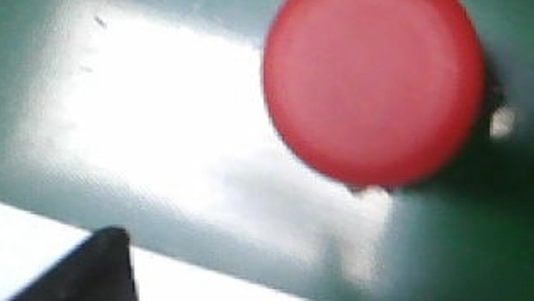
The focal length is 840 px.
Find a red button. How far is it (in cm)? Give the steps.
Location: (373, 65)
Edges: (264, 72), (483, 72)
Apparent size = 483 - 264 = 219 px
Physical size ≈ 3.4 cm
Depth = focal length * physical size / apparent size = 840 * 3.4 / 219 = 13.0 cm
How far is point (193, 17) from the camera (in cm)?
22.0
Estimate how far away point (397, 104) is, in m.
0.126
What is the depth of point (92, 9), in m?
0.224
